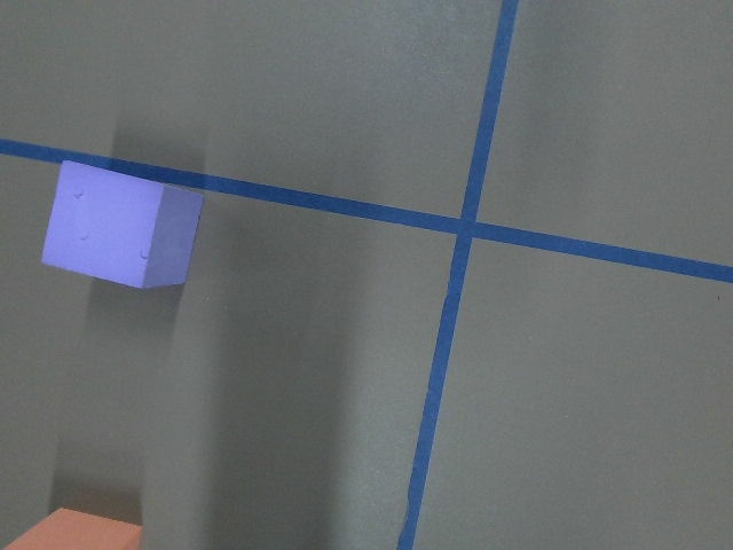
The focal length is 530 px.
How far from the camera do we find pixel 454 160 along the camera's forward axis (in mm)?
343

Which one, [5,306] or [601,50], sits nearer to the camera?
[601,50]

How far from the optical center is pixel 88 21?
13.98 inches

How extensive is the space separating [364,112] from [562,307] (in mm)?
180

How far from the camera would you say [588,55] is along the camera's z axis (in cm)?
33.5

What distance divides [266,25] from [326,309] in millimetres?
192

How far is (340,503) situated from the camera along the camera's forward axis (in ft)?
1.160

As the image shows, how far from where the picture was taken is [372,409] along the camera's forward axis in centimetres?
35.1

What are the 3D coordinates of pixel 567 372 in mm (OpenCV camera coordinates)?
(130, 65, 342)

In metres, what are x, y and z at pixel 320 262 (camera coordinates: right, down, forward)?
(-0.031, -0.007, 0.350)

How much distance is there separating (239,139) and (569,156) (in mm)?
215

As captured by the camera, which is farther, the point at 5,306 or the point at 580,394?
the point at 5,306

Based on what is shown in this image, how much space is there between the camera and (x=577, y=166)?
338 millimetres

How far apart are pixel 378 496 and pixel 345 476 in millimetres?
26

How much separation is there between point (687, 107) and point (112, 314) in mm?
399

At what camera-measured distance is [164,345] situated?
0.358 metres

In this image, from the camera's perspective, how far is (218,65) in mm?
351

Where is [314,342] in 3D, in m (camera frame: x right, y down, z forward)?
(-0.035, 0.046, 0.352)

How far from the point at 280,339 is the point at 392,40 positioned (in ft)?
0.687

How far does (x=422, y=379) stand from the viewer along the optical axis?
1.142 ft
